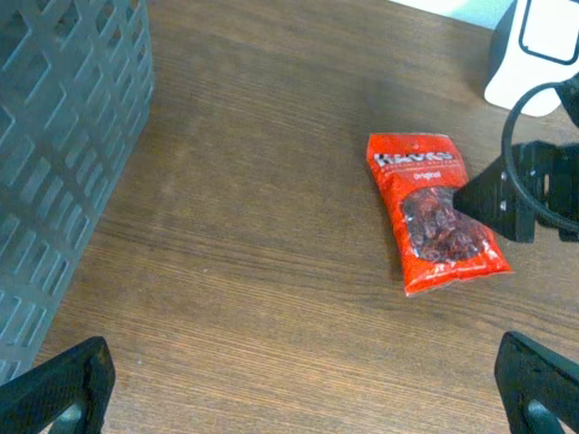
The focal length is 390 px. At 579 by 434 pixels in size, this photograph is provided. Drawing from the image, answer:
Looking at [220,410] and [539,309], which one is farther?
[539,309]

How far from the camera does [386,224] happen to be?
0.401 meters

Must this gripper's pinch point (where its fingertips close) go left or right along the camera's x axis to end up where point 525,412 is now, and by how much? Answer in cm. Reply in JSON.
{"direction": "right", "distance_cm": 4.7}

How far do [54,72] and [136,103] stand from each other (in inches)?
5.63

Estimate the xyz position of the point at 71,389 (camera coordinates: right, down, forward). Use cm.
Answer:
(-4.4, 3.5, 8.1)

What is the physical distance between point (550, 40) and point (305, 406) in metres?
0.475

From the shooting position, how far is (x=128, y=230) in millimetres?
372

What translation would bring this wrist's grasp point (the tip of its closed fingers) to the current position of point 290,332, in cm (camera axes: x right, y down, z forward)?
(-0.3, 6.9, 25.5)

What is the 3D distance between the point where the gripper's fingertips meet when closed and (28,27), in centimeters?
19.5

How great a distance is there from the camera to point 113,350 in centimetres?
33.1

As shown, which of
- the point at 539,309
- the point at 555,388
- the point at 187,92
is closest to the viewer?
the point at 555,388

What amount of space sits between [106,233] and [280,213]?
0.163 m

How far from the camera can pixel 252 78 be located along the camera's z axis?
0.457 m

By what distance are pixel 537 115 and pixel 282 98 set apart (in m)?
0.321

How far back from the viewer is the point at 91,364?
88 millimetres

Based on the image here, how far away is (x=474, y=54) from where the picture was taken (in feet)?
1.680

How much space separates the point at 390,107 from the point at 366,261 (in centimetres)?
19.6

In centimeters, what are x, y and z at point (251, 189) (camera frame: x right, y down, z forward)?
(-3.8, -2.8, 40.2)

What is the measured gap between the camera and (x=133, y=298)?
13.74 inches

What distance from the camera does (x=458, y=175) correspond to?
0.401 meters

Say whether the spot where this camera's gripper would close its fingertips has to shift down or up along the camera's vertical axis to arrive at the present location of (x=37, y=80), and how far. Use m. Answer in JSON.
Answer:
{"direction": "up", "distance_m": 0.104}

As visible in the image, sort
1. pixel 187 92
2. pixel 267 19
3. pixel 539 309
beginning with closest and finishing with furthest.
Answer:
pixel 539 309 → pixel 187 92 → pixel 267 19

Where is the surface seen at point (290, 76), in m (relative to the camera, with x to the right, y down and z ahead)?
(0.001, -0.166, 0.464)

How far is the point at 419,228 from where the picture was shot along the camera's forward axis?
0.370m

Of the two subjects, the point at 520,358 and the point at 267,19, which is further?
the point at 267,19

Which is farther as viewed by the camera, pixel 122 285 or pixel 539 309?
pixel 539 309

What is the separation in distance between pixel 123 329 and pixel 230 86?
28.0cm
